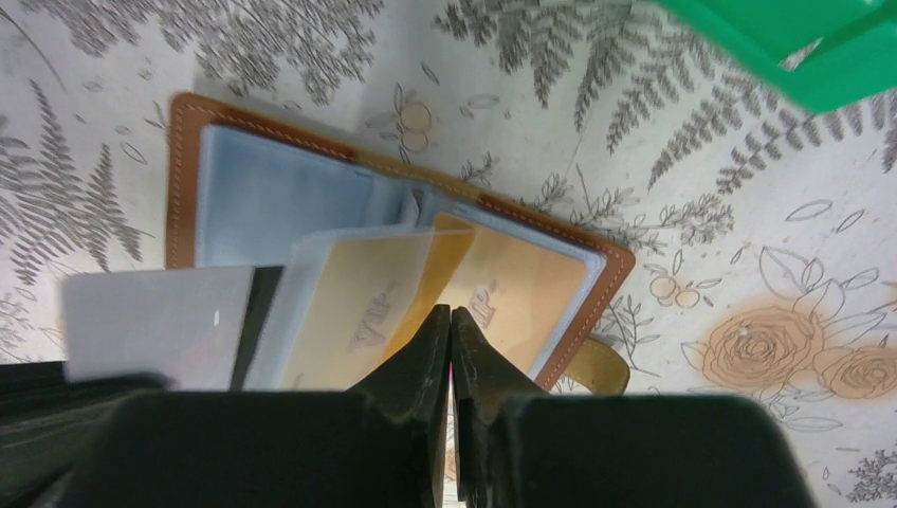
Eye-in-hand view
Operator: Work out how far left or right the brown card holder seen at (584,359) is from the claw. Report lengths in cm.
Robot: right 5.3 cm
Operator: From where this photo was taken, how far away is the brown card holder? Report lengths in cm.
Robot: around 18.0 cm
